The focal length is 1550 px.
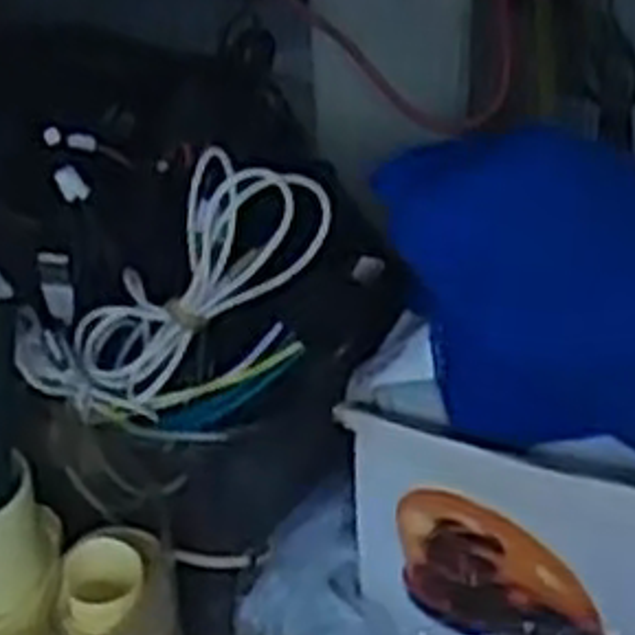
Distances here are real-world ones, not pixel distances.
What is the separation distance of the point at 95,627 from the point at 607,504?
0.17 m

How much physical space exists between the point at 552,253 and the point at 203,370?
12.6 centimetres

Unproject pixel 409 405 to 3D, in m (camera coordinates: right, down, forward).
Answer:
(0.031, 0.030, 0.525)

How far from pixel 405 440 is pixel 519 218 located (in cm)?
8.6

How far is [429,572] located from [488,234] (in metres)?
0.12

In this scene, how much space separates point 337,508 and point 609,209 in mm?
146

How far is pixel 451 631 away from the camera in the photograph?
569 millimetres

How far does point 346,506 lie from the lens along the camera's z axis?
56.9cm

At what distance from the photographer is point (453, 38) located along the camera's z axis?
625mm

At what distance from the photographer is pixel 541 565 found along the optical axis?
524 mm

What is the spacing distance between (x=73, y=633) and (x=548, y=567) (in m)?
0.16

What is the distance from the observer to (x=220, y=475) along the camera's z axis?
0.59 m

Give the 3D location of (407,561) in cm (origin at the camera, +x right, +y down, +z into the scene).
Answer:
(3.3, 8.8, 55.8)

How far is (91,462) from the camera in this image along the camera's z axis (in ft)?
1.86

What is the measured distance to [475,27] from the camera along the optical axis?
62.7 centimetres

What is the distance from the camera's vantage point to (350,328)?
534mm

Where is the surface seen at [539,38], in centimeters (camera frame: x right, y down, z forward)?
(8.9, -11.2, 63.3)

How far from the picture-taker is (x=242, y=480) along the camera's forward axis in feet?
1.93
